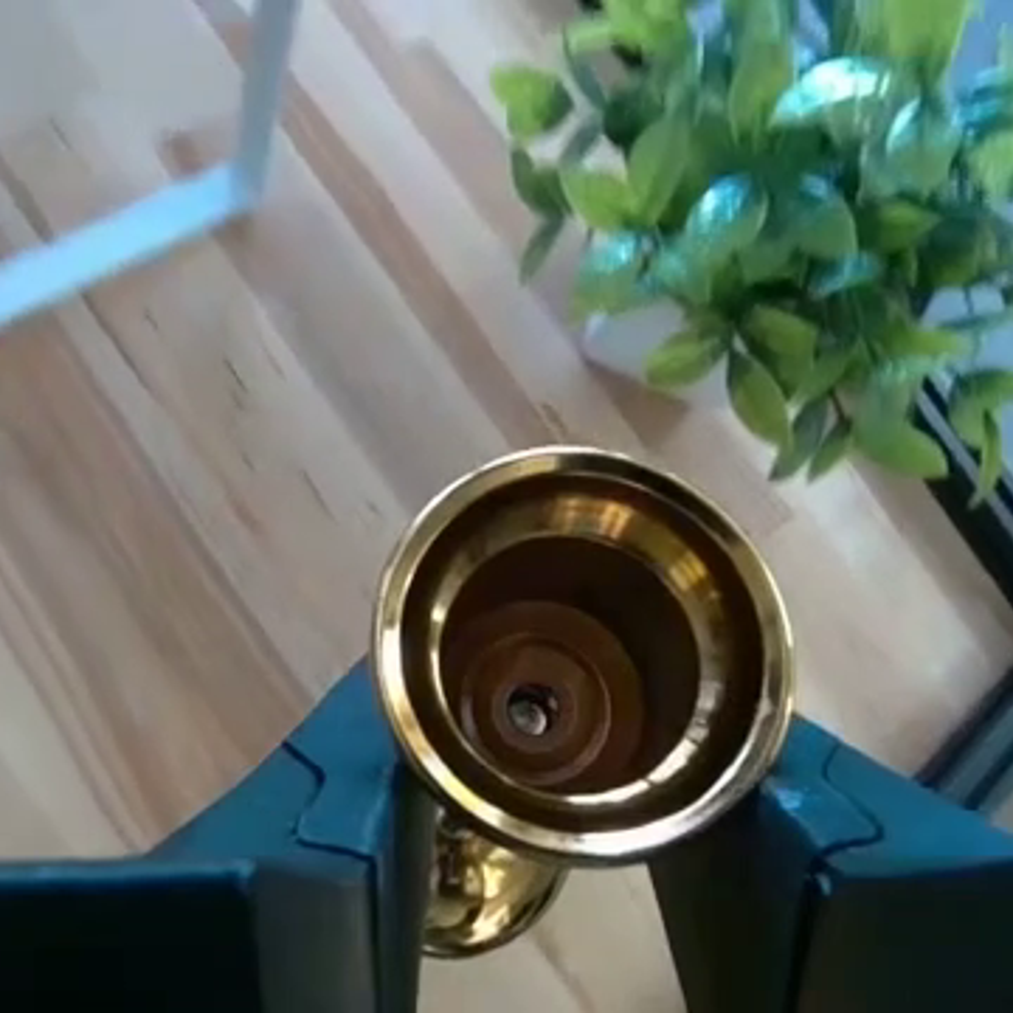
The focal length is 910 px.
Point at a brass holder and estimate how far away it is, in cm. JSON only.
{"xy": [581, 634], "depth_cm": 9.1}
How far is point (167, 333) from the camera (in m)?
0.286
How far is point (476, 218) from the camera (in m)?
0.330
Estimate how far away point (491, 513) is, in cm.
8.2
